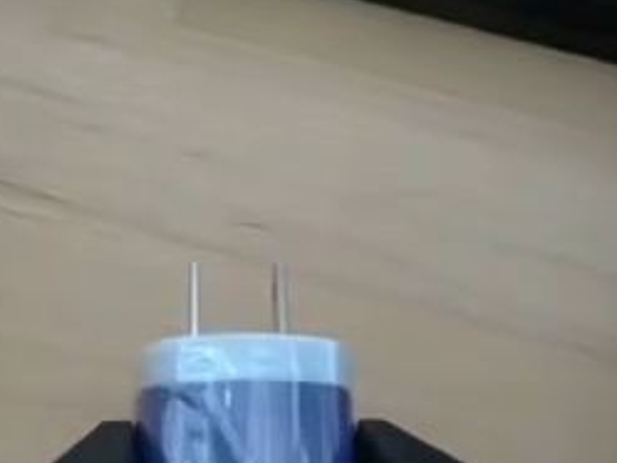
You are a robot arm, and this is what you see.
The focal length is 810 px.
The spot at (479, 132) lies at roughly 15.9 cm from the camera.
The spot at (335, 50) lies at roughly 16.2 cm from the camera.
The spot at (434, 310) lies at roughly 14.1 cm from the camera.
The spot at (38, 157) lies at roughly 14.0 cm from the camera.
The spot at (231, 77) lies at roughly 15.5 cm from the camera.
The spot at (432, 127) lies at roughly 15.8 cm from the camera.
